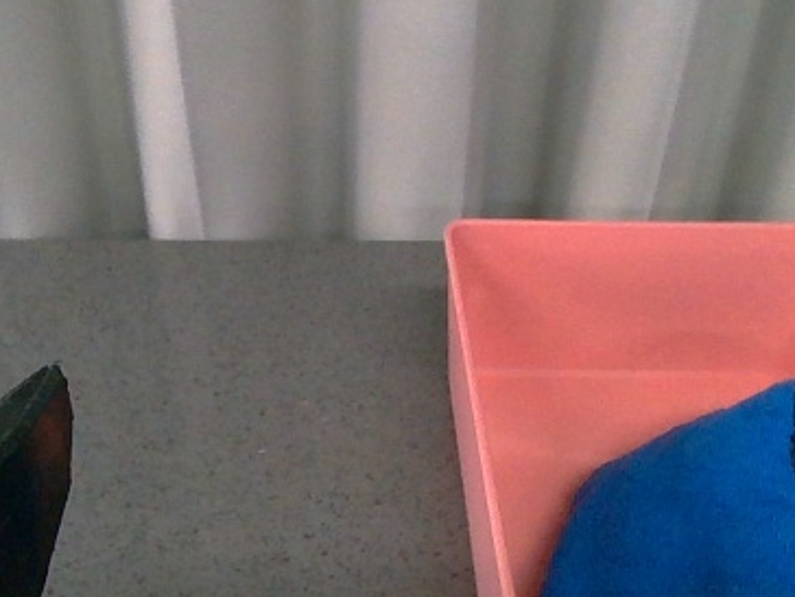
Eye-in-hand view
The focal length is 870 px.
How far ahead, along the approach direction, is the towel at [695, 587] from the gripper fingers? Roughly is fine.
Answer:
For the fingertips to be even with the towel at [695, 587], the arm must advance 13 centimeters.
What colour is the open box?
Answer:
Pink or coral
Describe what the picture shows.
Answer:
An open container with some soft fabric in it sits on a speckled surface in front of a pale curtain, with a dark gripper finger at the left edge.
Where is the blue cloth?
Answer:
The blue cloth is in the box on the right.
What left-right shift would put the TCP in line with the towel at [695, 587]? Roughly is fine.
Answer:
The left/right displacement of the towel at [695, 587] relative to the tool tip is 12 centimeters to the right.
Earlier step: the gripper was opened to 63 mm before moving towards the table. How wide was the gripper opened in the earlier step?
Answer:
63 mm
